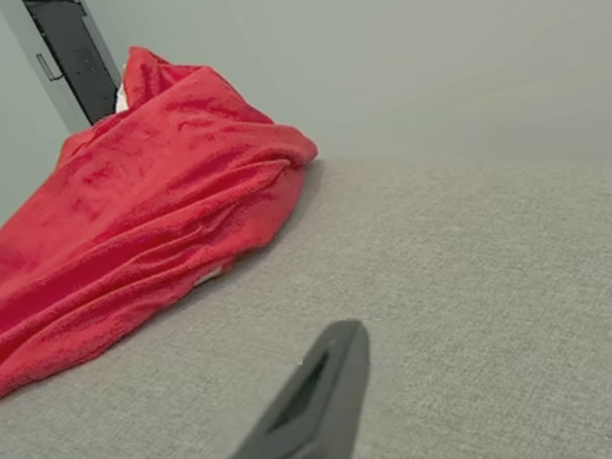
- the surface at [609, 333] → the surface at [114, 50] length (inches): 42.6
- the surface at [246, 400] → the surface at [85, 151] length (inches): 9.1
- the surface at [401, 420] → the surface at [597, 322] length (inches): 3.6
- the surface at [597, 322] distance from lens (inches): 10.6
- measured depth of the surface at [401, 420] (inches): 10.5
